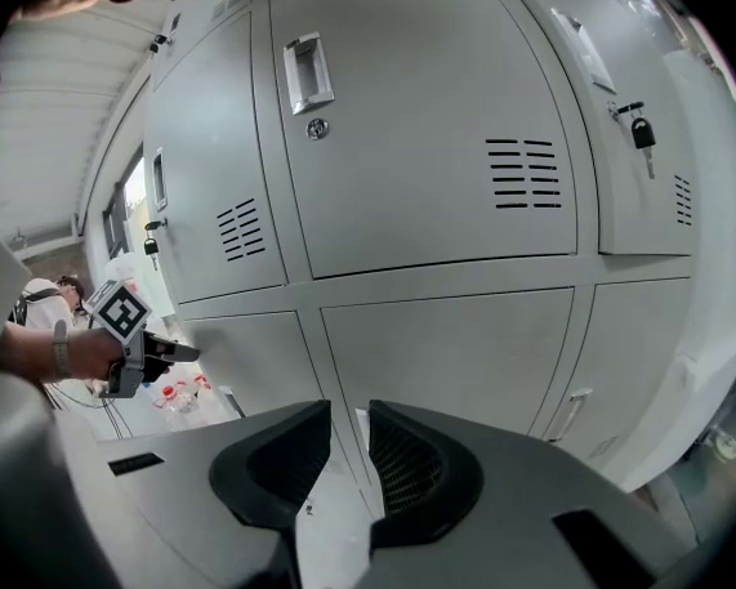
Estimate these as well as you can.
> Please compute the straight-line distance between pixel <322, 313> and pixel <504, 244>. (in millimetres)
187 millimetres
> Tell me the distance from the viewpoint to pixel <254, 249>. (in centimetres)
19.7 centimetres
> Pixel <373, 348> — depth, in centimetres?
20.5 centimetres
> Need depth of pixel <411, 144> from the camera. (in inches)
5.5 inches
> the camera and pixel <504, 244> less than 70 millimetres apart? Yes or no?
No
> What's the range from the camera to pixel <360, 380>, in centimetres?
22.2 centimetres
